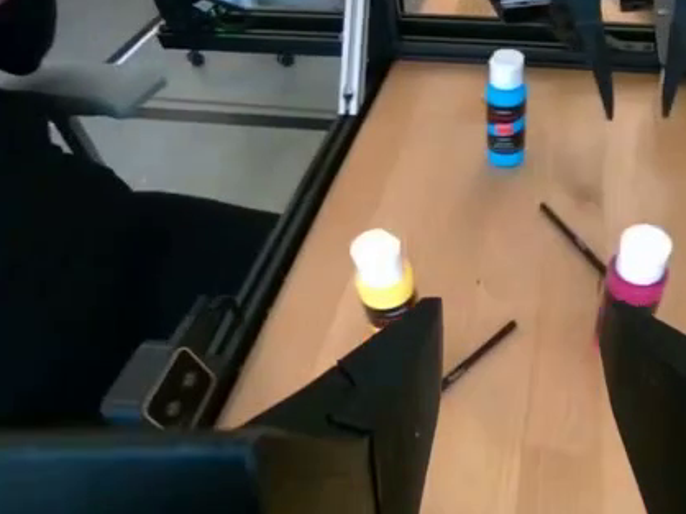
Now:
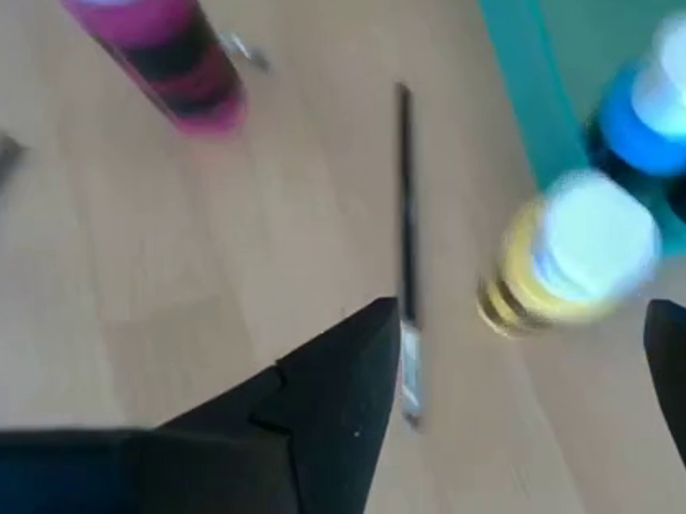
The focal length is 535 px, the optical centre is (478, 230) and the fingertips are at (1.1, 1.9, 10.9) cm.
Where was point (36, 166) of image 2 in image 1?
[519, 338]
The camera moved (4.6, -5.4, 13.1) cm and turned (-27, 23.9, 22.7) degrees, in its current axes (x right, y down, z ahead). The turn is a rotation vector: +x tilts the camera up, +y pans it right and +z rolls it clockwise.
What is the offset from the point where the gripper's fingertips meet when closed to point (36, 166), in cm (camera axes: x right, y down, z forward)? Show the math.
Match in image 1: (519, 338)
Lens distortion: small
With the camera's turn undone = (519, 338) rotated by (27, -23.9, -22.7) degrees = (278, 104)
Disparity in x = 278 - 36 = 242 px
Pixels from centre = 278 - 478 = -200 px
Depth = (focal length * move right - pixels from centre * move ahead) / disparity = (535 * 4.6 - (-200) * 13.1) / 242 = (2461 - (-2620)) / 242 = 5081 / 242 = 21.0 cm
Right of the camera ≈ -17.5 cm
Down from the camera ≈ -2.5 cm
From the fingertips = (right, down, depth) - fingertips = (-17.5, -2.5, 21.0) - (1.1, 1.9, 10.9) = (-18.6, -4.4, 10.1) cm
Between the fingers? no
